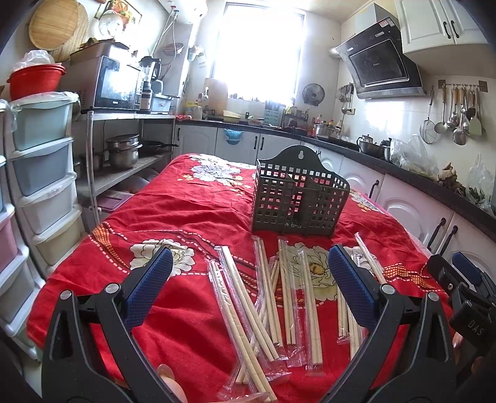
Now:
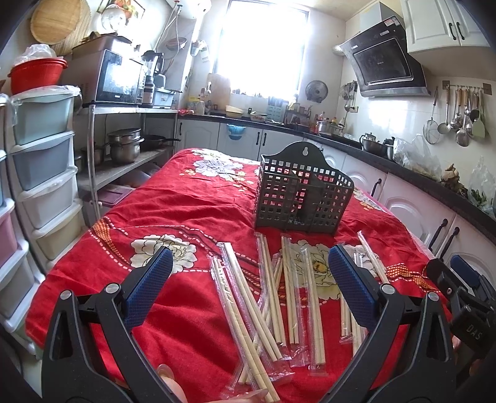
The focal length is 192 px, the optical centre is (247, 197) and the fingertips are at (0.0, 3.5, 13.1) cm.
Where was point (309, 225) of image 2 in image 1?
[306, 227]
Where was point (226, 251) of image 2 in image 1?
[223, 255]
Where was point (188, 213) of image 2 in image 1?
[186, 218]
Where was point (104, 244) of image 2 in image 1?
[104, 249]
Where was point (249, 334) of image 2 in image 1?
[246, 335]
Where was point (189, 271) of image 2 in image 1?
[187, 274]
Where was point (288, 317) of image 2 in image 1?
[284, 318]
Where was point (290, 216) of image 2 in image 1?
[287, 219]
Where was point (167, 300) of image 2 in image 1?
[165, 302]
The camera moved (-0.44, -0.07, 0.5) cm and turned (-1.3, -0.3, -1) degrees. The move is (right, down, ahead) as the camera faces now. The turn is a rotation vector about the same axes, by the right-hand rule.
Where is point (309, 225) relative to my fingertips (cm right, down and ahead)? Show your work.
In image 1: (306, 227)
Lens distortion: small
With the camera's turn undone = (306, 227) rotated by (1.3, 0.3, 1) degrees = (306, 224)
Parallax in x = 306 - 309 = -3 px, too small to triangulate
Estimated depth ~ 35.5 cm
Right of the camera ~ 12.1 cm
Down from the camera ~ 5.3 cm
Offset = (right, down, depth) - fingertips = (12.1, 5.3, 35.5) - (0.0, 3.5, 13.1) = (12.1, 1.8, 22.4) cm
If I closed now, would that point be between the fingertips? no
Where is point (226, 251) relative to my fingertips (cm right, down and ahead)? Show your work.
In image 1: (223, 255)
Lens distortion: small
With the camera's turn undone = (223, 255) rotated by (1.3, 0.3, 1) degrees = (223, 250)
Parallax in x = 223 - 226 = -3 px, too small to triangulate
Estimated depth ~ 27.0 cm
Right of the camera ~ -3.1 cm
Down from the camera ~ 7.9 cm
Offset = (right, down, depth) - fingertips = (-3.1, 7.9, 27.0) - (0.0, 3.5, 13.1) = (-3.1, 4.4, 13.9) cm
If I closed now, would that point be between the fingertips? no
